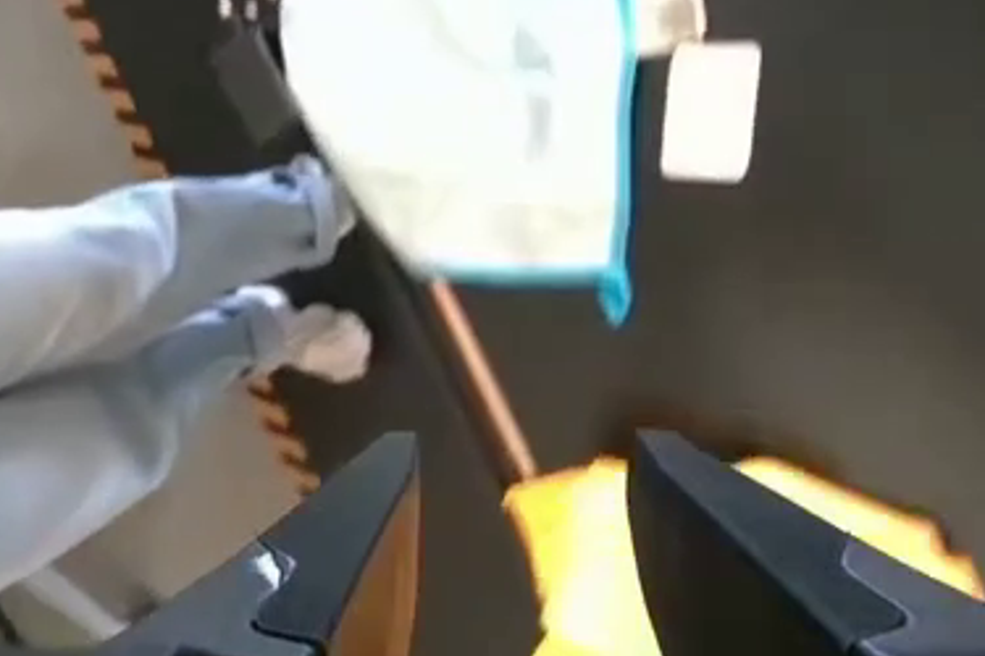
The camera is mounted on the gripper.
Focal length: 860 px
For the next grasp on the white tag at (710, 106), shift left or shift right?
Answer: right
